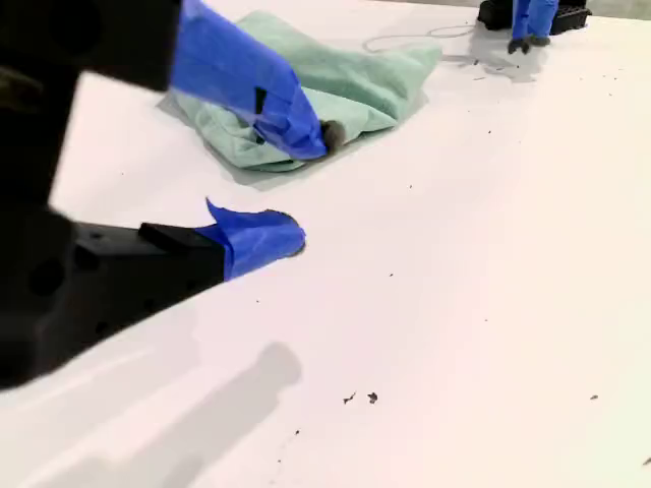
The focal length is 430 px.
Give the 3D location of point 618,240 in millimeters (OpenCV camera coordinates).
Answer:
(119, 2, 196)

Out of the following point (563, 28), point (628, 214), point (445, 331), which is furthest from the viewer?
point (563, 28)

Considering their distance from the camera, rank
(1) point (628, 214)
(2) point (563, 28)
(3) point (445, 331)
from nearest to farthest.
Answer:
1. (3) point (445, 331)
2. (1) point (628, 214)
3. (2) point (563, 28)

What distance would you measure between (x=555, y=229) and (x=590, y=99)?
19.3cm

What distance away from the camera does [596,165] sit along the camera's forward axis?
0.251 metres

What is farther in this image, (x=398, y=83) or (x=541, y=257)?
(x=398, y=83)

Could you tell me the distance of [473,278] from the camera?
0.176 meters

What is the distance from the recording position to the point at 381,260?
18.4 cm

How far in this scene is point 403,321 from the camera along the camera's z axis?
0.157 metres

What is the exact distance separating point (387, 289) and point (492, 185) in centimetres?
10.2

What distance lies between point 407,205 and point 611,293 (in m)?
0.094

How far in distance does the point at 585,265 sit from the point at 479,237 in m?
0.043

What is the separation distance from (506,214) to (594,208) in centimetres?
4.3

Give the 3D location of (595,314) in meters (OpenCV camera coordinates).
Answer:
(0.089, 0.032, 0.161)

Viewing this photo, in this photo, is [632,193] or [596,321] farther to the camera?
[632,193]

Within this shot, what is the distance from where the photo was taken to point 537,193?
226 millimetres

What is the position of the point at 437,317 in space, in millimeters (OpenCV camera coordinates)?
(33, 33, 159)

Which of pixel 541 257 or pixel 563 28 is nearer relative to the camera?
pixel 541 257

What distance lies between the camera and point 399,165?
0.250 meters

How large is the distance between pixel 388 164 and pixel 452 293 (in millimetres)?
109

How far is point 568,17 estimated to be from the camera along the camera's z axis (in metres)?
0.521

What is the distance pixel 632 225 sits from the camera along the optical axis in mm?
206

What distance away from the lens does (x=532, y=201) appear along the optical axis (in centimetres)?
22.1
